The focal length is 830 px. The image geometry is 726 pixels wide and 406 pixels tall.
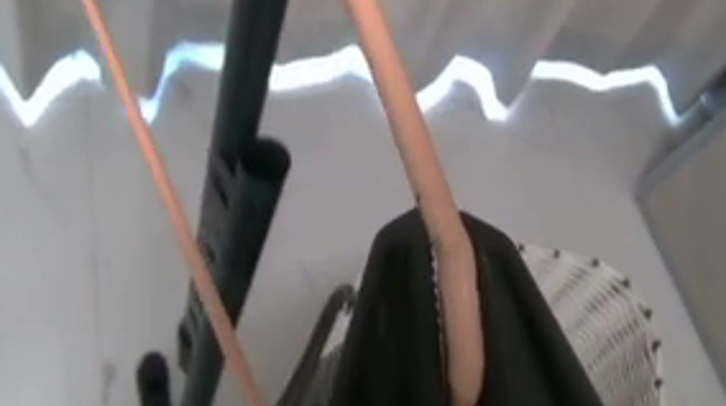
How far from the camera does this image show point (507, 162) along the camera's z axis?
1.414 m

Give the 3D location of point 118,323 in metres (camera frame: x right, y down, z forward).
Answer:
(-0.322, 0.159, 1.083)

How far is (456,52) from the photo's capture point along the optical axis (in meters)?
1.390

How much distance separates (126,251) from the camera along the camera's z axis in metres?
1.139

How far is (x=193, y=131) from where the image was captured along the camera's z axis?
127.1 cm

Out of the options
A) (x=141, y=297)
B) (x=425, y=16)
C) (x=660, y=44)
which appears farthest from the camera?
(x=660, y=44)

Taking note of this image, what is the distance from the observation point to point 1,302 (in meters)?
1.055

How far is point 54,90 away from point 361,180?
478mm

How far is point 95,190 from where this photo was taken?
117.5 cm

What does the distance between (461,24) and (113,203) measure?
23.75 inches

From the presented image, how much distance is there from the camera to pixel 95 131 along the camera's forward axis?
1226 millimetres

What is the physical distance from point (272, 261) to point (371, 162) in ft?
0.833

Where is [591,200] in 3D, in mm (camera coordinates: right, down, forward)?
(394, -3, 1422)

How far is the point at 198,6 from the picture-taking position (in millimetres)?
1232

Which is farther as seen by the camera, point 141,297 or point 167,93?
point 167,93

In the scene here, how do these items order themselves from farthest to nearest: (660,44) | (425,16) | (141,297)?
(660,44) → (425,16) → (141,297)

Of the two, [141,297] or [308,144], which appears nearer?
[141,297]

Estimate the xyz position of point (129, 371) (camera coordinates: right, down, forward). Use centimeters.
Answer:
(-30.0, 21.7, 105.0)

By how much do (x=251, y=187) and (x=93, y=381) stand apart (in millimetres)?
755

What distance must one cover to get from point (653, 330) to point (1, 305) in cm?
79.0

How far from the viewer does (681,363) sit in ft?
4.252
